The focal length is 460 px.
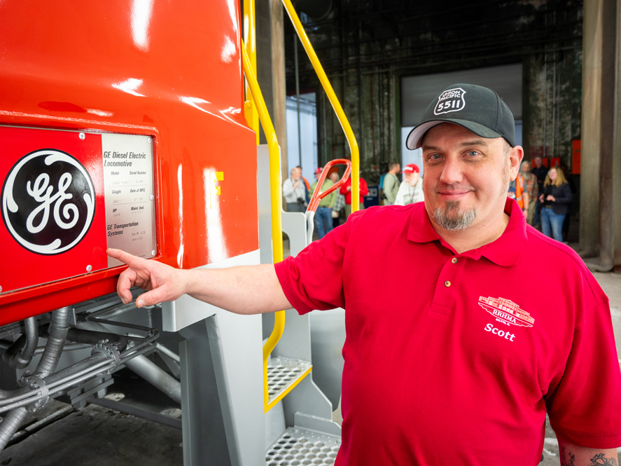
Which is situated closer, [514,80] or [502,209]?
[502,209]

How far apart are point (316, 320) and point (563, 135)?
1156cm

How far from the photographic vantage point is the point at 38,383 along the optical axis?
1038 mm

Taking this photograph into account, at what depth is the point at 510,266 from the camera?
1.13 m

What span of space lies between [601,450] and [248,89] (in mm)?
1569

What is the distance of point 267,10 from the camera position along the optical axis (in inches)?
391

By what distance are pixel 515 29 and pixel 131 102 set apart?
13.7 m

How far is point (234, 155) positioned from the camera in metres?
1.38

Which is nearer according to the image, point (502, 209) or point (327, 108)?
point (502, 209)

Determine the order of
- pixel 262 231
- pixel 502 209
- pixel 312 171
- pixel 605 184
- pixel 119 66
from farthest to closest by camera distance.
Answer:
pixel 312 171
pixel 605 184
pixel 262 231
pixel 502 209
pixel 119 66

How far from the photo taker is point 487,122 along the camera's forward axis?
3.80 ft

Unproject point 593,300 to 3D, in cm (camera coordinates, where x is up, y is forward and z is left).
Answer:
(-16, 110, -67)

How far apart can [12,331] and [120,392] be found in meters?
2.01

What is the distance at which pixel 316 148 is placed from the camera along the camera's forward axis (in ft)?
53.4

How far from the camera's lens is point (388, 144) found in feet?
46.7

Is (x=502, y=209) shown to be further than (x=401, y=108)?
No

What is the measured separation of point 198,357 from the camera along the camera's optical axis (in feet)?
4.76

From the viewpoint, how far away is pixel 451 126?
1211 millimetres

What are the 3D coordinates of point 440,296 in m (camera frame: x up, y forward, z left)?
(-0.16, 1.14, -0.32)

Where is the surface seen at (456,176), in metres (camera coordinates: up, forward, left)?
(0.15, 1.19, -0.38)

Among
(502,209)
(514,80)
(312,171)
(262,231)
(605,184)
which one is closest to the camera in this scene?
(502,209)

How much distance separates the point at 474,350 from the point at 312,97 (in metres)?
20.7

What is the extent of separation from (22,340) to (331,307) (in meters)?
0.90
